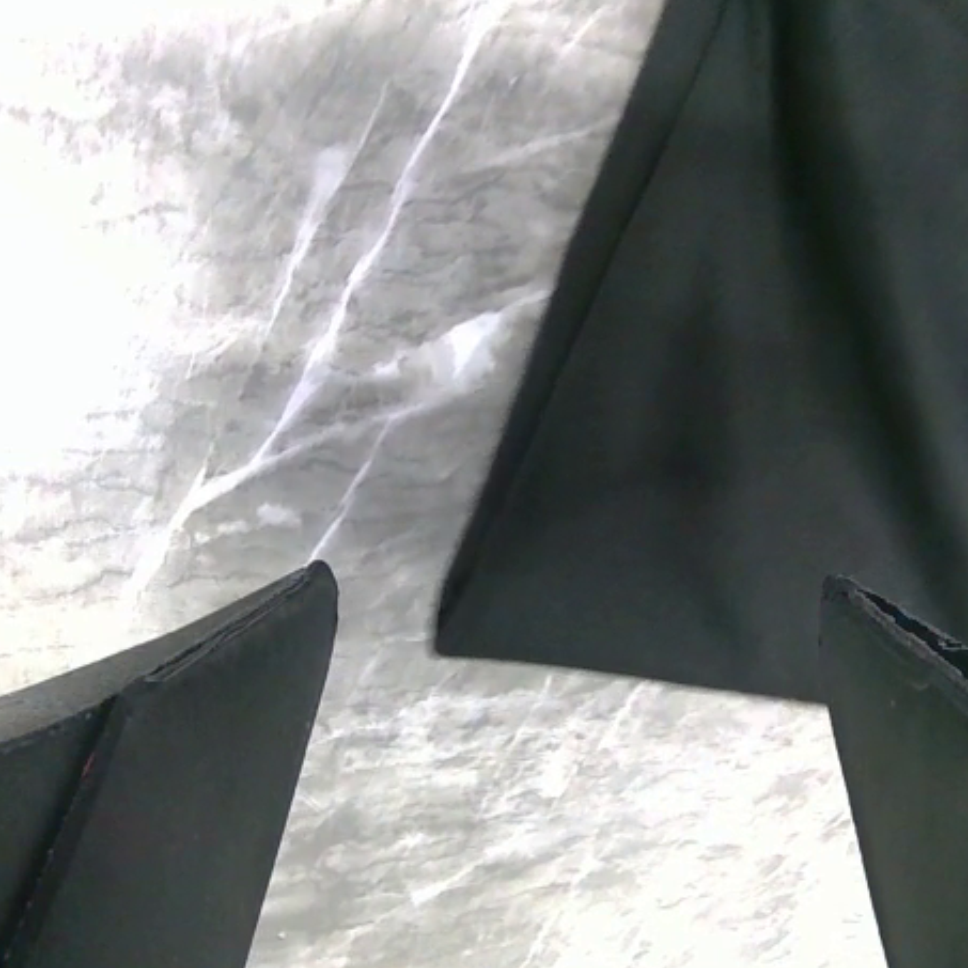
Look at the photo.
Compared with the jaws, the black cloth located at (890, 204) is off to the right.
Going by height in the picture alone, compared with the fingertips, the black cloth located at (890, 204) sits higher.
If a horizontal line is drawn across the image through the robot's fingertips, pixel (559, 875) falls below it.
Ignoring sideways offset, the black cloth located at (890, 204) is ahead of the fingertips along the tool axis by 97 mm.
